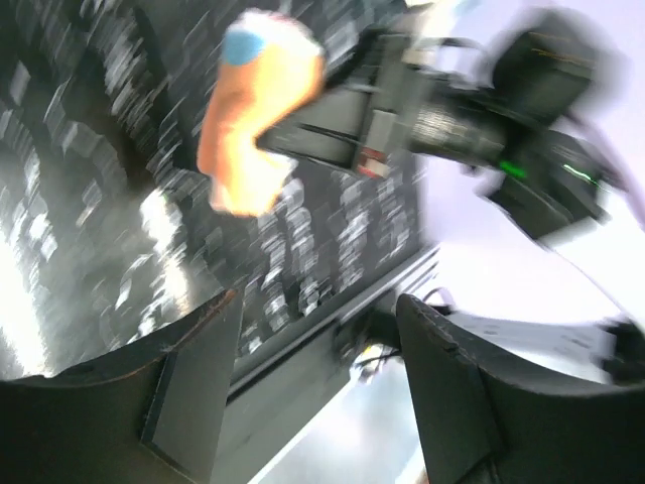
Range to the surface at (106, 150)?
Close to 0.298 metres.
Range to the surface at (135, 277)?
Close to 0.329 metres.
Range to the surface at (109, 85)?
Close to 0.293 metres.
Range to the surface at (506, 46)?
Close to 0.268 metres.
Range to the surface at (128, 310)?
Close to 0.328 metres.
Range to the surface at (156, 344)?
Close to 0.087 metres.
